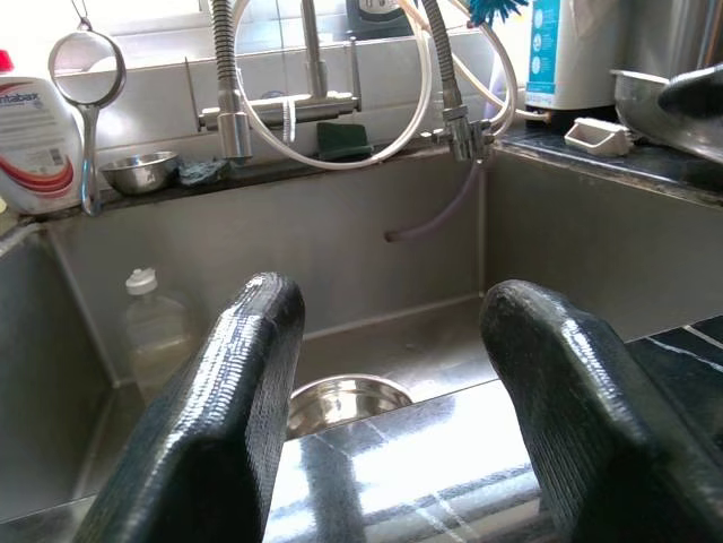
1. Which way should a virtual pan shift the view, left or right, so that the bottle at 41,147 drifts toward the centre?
left
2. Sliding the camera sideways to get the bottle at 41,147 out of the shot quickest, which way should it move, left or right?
right
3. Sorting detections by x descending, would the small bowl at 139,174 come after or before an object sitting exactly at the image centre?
after
